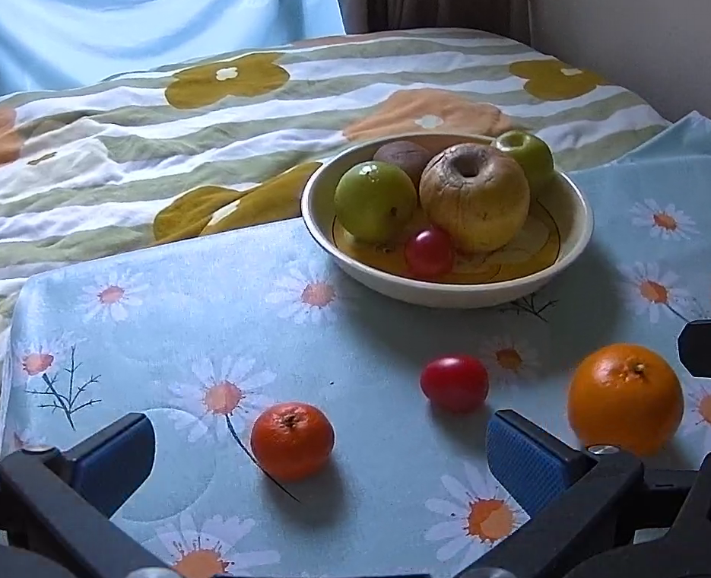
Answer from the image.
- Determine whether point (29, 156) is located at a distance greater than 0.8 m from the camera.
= yes
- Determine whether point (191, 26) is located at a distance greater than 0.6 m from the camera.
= yes
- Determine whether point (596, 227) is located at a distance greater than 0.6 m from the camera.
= no
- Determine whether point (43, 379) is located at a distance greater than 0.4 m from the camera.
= no
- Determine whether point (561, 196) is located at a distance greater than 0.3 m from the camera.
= yes
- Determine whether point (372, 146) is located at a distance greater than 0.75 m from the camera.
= no
